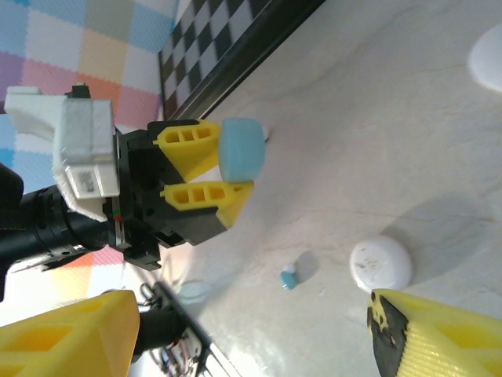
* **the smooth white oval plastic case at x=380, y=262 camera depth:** 24.4 cm
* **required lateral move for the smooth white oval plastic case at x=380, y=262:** right
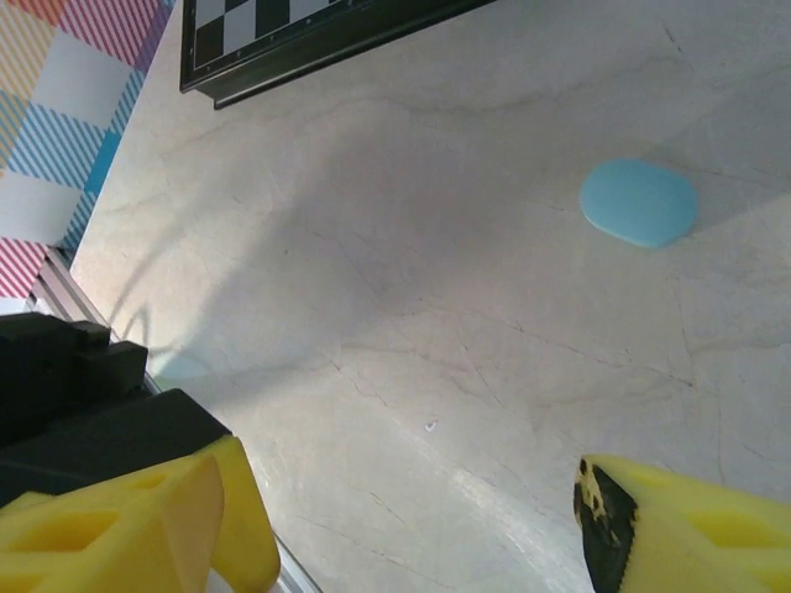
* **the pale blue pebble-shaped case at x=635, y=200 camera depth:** 26.0 cm
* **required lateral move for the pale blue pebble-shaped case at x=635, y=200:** right
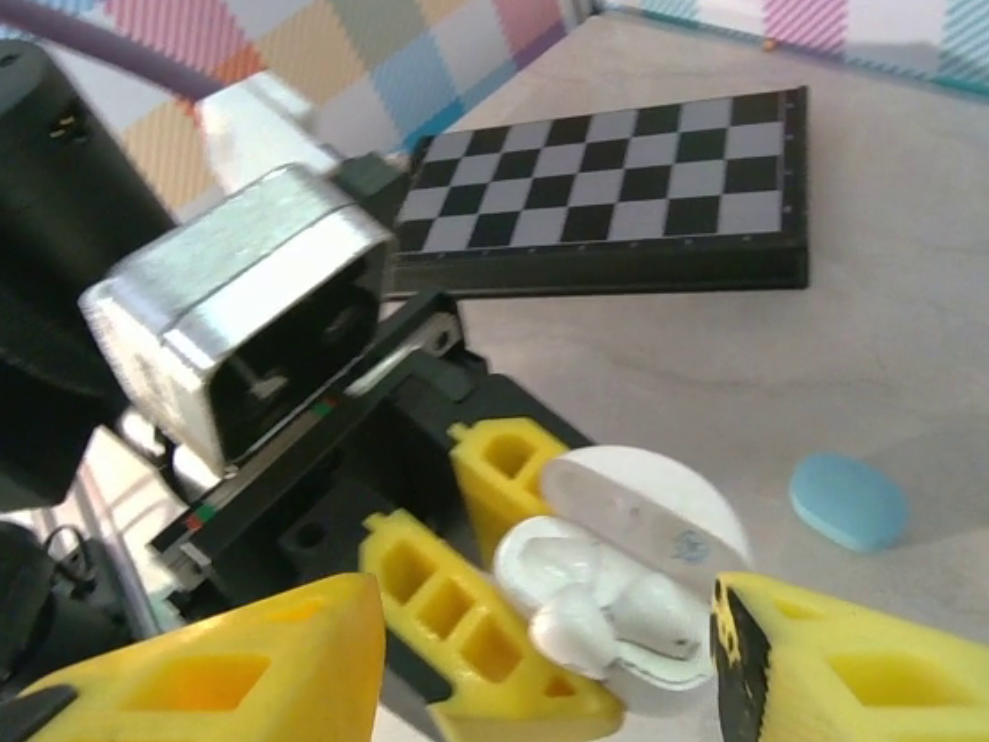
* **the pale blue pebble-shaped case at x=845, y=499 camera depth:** 36.7 cm
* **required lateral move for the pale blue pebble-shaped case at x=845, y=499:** right
